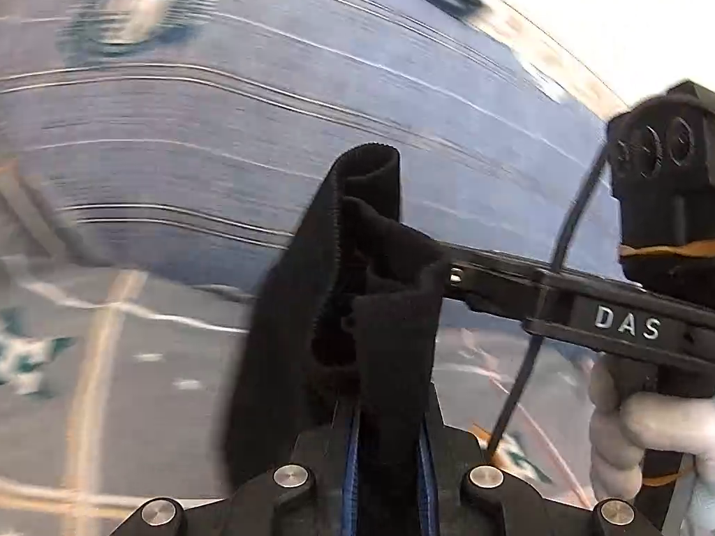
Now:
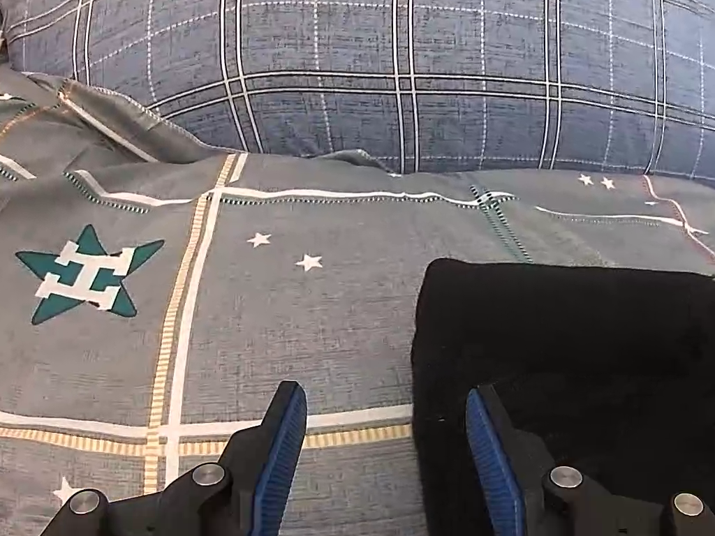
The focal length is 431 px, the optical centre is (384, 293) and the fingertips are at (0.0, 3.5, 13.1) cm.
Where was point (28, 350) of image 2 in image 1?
out of view
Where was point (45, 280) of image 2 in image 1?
out of view
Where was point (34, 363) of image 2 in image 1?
out of view
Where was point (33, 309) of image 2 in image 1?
out of view
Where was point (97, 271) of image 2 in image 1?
[18, 354]
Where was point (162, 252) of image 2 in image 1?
[73, 348]
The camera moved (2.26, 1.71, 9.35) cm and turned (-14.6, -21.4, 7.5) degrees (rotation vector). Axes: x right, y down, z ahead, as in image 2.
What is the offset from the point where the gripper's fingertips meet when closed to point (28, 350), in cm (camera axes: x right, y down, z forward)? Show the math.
Match in image 1: out of view, so can't triangulate
Depth by eye ≈ 18.5 cm
Right of the camera ≈ -20.6 cm
Down from the camera ≈ 3.3 cm
From the fingertips = (right, down, depth) - fingertips = (-20.6, 3.3, 18.5) - (0.0, 3.5, 13.1) = (-20.6, -0.2, 5.4) cm
Is that point where the fingertips would close? no
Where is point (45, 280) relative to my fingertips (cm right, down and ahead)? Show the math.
Match in image 1: out of view, so can't triangulate
Depth by eye ≈ 22.0 cm
Right of the camera ≈ -22.4 cm
Down from the camera ≈ -0.8 cm
From the fingertips = (right, down, depth) - fingertips = (-22.4, -0.8, 22.0) - (0.0, 3.5, 13.1) = (-22.4, -4.3, 8.9) cm
Is that point where the fingertips would close? no
